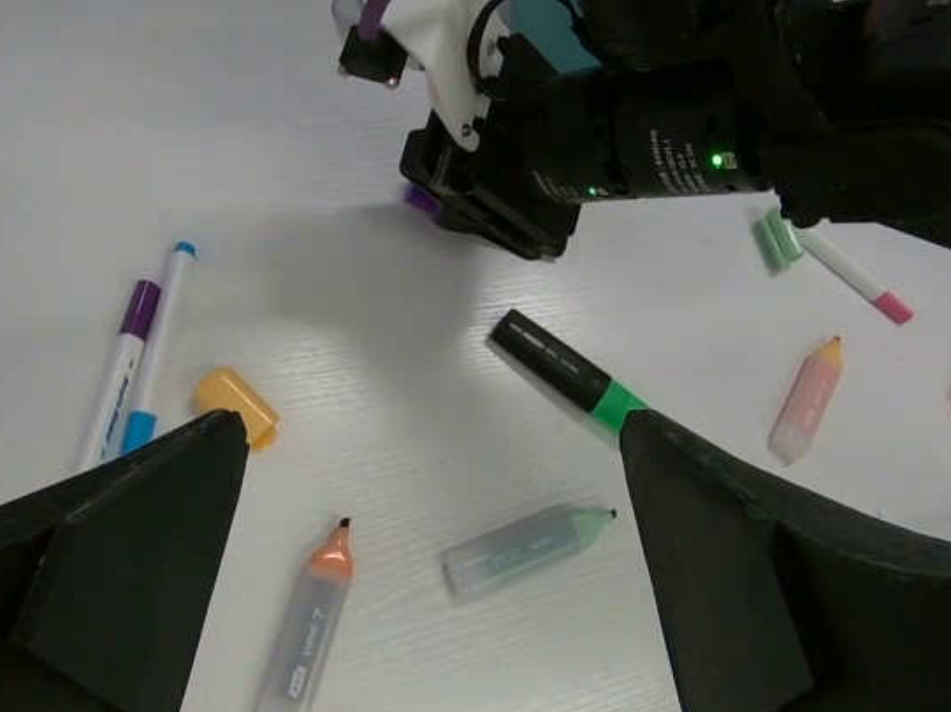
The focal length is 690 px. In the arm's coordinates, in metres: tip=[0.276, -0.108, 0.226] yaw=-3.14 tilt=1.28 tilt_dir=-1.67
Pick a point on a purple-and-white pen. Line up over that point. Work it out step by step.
Purple-and-white pen: at (104, 433)
Spot straight below the gripper: (316, 531)
Error right in the image ≈ -0.102 m
Error up in the image ≈ 0.039 m
Image right, in the arm's axes = (cos(yaw), sin(yaw)) = (cos(-3.14), sin(-3.14)) = (-1.000, -0.002)
Image up, in the arm's axes = (-sin(yaw), cos(yaw)) = (0.002, -1.000)
Move = error right * image right + error up * image up = -0.102 * (-1.000, -0.002) + 0.039 * (0.002, -1.000) = (0.102, -0.039) m
Target = tip + move = (0.276, -0.108) + (0.102, -0.039) = (0.378, -0.147) m
Distance to move = sqrt(0.102^2 + (-0.039)^2) = 0.109 m
Lined up before the move (within 0.02 m)? 0.109 >= 0.02, so no
